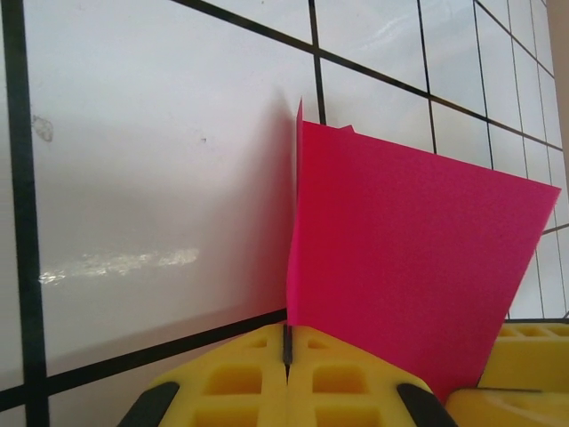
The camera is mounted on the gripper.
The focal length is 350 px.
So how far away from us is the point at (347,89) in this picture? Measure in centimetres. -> Estimated at 15.5 cm.
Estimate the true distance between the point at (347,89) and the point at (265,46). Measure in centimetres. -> It comes to 4.6 cm.
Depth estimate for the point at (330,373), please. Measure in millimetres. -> The camera is 72 mm from the point at (330,373).
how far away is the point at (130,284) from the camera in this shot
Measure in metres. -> It's 0.087 m away.
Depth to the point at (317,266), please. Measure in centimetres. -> Estimated at 11.1 cm.
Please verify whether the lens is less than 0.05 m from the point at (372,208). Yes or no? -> No
